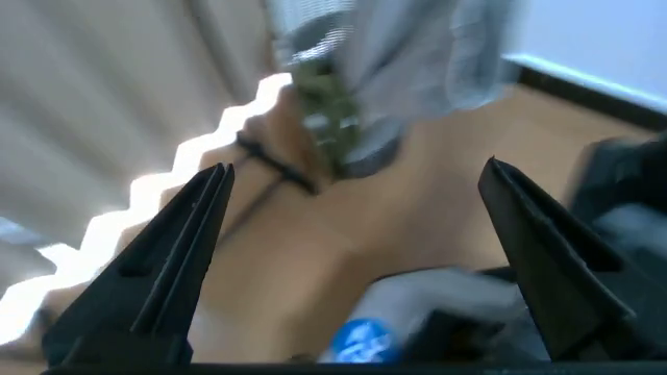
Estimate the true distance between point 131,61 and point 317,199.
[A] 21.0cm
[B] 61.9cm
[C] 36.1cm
[B]
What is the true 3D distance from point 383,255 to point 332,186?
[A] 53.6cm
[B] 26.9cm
[B]
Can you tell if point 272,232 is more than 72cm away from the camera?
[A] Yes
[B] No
[A]
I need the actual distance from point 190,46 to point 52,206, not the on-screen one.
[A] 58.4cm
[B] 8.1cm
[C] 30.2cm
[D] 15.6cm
[A]
